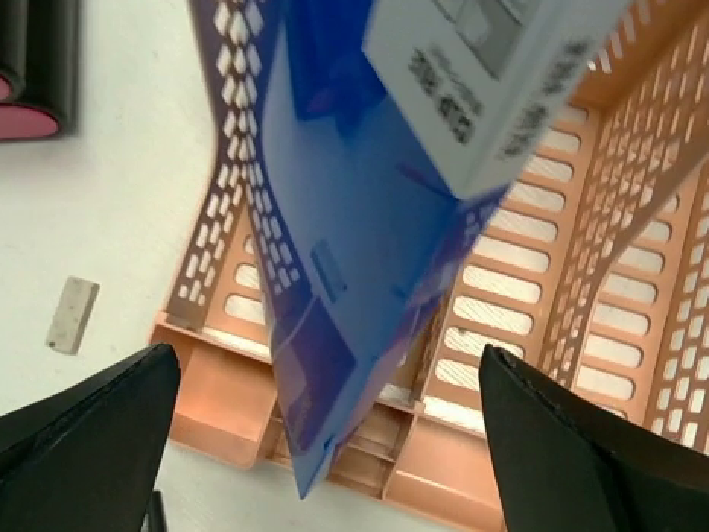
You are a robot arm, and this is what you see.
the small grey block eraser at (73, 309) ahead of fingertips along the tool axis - 0.18m
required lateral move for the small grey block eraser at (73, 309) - Left
